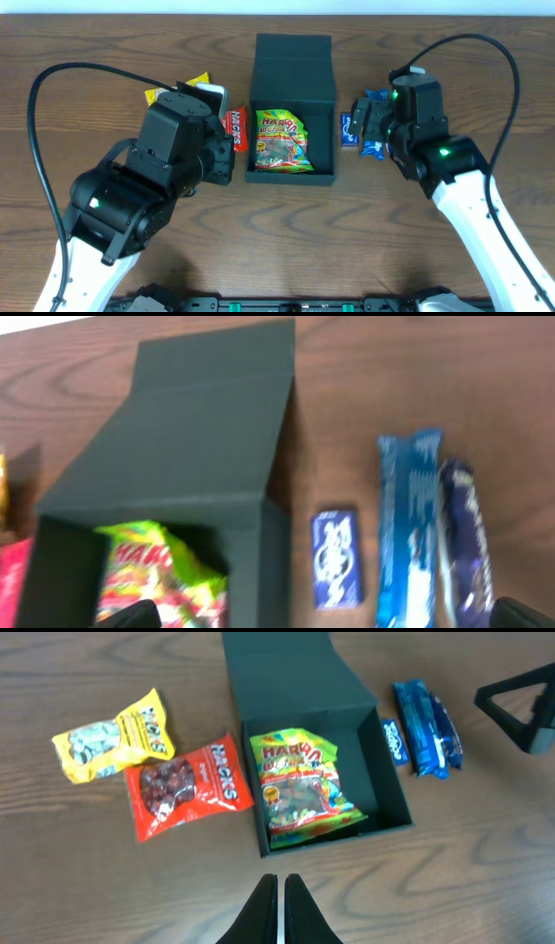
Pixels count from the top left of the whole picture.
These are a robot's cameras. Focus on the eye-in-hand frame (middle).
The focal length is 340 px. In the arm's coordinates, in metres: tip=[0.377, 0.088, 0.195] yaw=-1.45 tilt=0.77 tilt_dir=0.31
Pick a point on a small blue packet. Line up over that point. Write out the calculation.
Small blue packet: at (336, 556)
Where the gripper would land: (364, 619)
Error right in the image ≈ -0.020 m
Error up in the image ≈ 0.050 m
Image right, in the arm's axes = (cos(yaw), sin(yaw)) = (cos(-1.45), sin(-1.45)) = (0.121, -0.993)
Image up, in the arm's axes = (-sin(yaw), cos(yaw)) = (0.993, 0.121)
Move = error right × image right + error up × image up = -0.020 × (0.121, -0.993) + 0.050 × (0.993, 0.121) = (0.047, 0.026) m
New position = tip + move = (0.377, 0.088) + (0.047, 0.026) = (0.424, 0.114) m
Length of the move = √(0.047² + 0.026²) = 0.054 m
Already lined up (within 0.02 m)? 0.054 ≥ 0.02, so no
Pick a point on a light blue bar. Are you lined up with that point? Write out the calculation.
Light blue bar: at (413, 545)
Where the gripper would land: (364, 619)
Error right in the image ≈ 0.041 m
Error up in the image ≈ 0.053 m
Image right, in the arm's axes = (cos(yaw), sin(yaw)) = (cos(-1.45), sin(-1.45)) = (0.121, -0.993)
Image up, in the arm's axes = (-sin(yaw), cos(yaw)) = (0.993, 0.121)
Move = error right × image right + error up × image up = 0.041 × (0.121, -0.993) + 0.053 × (0.993, 0.121) = (0.058, -0.034) m
New position = tip + move = (0.377, 0.088) + (0.058, -0.034) = (0.435, 0.054) m
Length of the move = √(0.058² + (-0.034)²) = 0.067 m
Lined up (within 0.02 m)? 0.067 ≥ 0.02, so no
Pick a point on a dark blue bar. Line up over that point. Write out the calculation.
Dark blue bar: at (466, 551)
Where the gripper would land: (364, 619)
Error right in the image ≈ 0.083 m
Error up in the image ≈ 0.051 m
Image right, in the arm's axes = (cos(yaw), sin(yaw)) = (cos(-1.45), sin(-1.45)) = (0.121, -0.993)
Image up, in the arm's axes = (-sin(yaw), cos(yaw)) = (0.993, 0.121)
Move = error right × image right + error up × image up = 0.083 × (0.121, -0.993) + 0.051 × (0.993, 0.121) = (0.061, -0.076) m
New position = tip + move = (0.377, 0.088) + (0.061, -0.076) = (0.438, 0.012) m
Length of the move = √(0.061² + (-0.076)²) = 0.097 m
Already lined up (within 0.02 m)? 0.097 ≥ 0.02, so no
